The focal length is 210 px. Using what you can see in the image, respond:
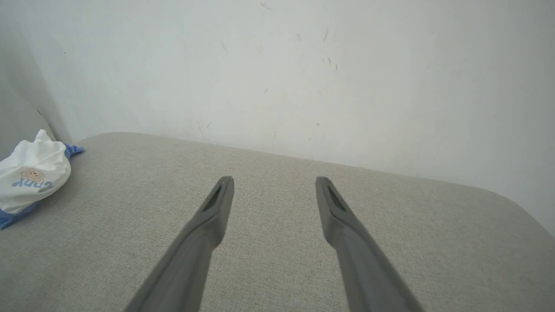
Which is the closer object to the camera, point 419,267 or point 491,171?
point 419,267

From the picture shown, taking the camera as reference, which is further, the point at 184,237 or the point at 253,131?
the point at 253,131

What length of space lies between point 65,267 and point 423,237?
1.541 feet

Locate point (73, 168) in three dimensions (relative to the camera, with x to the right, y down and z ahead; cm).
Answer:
(-40.9, 2.7, 42.1)

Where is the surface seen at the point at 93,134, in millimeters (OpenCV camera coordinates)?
(-789, -89, 904)

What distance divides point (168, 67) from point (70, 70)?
45.4 centimetres

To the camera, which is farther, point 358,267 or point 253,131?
point 253,131

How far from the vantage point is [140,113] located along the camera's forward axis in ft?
2.525

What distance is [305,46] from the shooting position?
50.8 cm

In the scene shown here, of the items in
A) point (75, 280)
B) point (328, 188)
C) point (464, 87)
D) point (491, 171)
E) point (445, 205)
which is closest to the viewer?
point (328, 188)

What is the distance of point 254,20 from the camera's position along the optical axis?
0.511m

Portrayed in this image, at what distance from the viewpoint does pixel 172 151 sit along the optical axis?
0.503 meters

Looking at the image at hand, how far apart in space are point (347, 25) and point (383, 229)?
16.67 inches

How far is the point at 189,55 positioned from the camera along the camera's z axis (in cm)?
60.5

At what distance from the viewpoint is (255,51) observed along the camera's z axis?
21.59 inches

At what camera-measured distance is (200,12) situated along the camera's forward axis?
21.18 inches

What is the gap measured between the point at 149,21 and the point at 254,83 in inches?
13.67

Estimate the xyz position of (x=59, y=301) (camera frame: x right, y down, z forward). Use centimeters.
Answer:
(-23.6, 15.9, 21.7)

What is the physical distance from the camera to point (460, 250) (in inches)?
11.14

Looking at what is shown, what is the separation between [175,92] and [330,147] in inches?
20.34

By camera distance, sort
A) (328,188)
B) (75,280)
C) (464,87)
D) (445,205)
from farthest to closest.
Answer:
(464,87)
(445,205)
(75,280)
(328,188)

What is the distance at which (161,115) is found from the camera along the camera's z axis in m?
0.749

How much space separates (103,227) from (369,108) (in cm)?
57.9
